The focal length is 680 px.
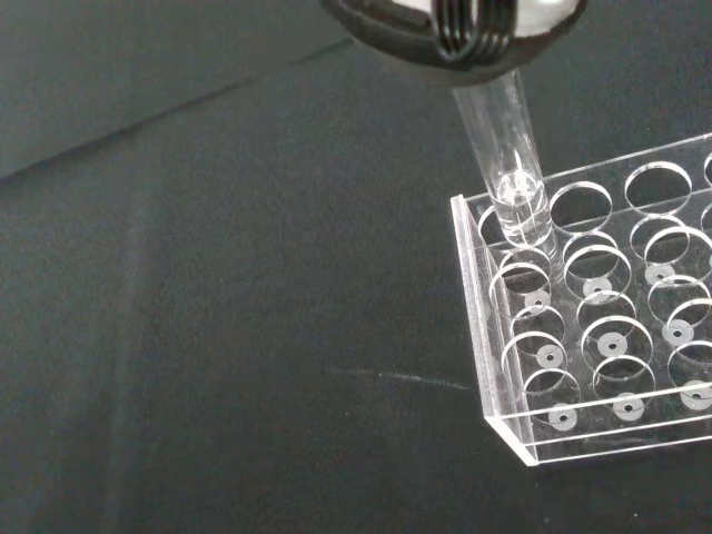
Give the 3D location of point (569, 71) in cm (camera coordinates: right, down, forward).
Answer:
(10.3, -9.6, 33.5)

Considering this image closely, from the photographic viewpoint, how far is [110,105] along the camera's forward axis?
0.468 metres

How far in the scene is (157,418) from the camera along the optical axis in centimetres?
34.3

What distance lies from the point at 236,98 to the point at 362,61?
0.084 meters

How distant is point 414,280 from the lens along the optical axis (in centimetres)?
31.9

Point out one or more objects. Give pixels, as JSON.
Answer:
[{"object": "clear test tube", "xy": [507, 156]}]

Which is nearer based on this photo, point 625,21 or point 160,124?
point 625,21

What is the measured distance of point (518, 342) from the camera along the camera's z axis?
0.283m

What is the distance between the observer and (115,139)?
450 mm

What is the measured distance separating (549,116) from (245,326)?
18.2cm

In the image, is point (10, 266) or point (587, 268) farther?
point (10, 266)

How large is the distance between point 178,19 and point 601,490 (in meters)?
0.405

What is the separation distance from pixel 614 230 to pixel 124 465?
0.840 ft

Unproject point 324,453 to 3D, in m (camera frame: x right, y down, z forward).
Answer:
(-0.015, 0.082, 0.300)

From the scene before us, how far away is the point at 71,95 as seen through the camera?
1.611ft

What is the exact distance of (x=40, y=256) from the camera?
16.90 inches

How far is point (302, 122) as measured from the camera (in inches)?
15.40

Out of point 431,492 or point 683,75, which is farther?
point 683,75
